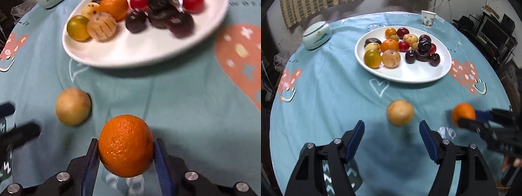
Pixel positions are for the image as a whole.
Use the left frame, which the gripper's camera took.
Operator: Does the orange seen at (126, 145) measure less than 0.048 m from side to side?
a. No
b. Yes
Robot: b
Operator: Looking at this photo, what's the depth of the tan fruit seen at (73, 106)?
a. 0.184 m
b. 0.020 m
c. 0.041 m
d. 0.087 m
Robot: a
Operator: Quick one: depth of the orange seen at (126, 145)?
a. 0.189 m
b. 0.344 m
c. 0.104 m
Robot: c
